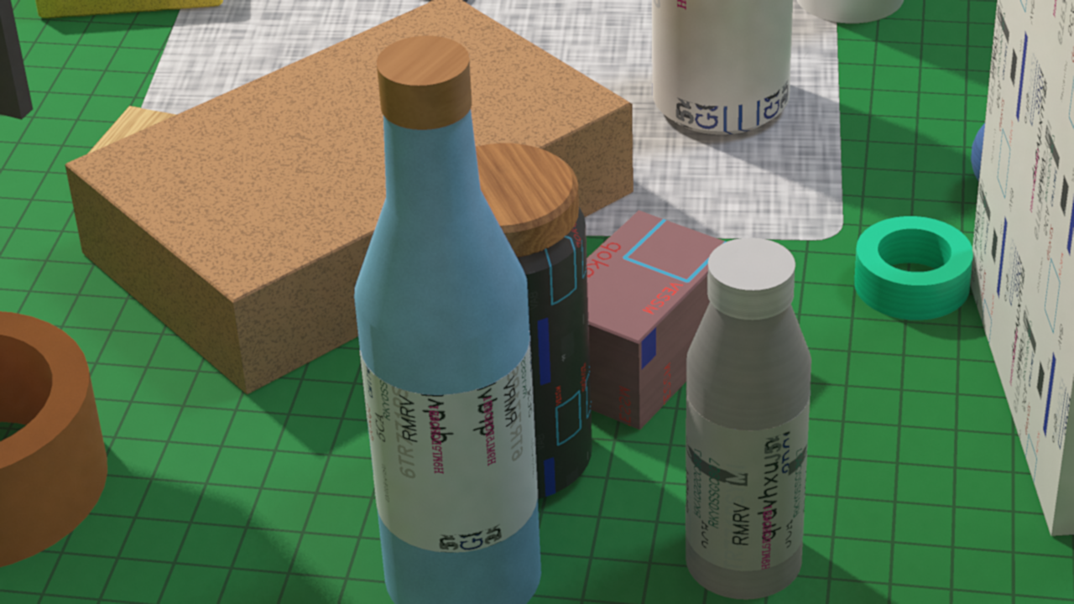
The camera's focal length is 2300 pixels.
Query: I want to know how far the point at (928, 356) is from the bottle at pixel (445, 351). Report lengths in inches.
Result: 11.0
Query: The point at (119, 194) and the box at pixel (644, 314): distance in inches?
Result: 9.6
Query: I want to know how far the bottle at pixel (445, 351) is from the camera. Report lengths in inches.
Result: 30.6
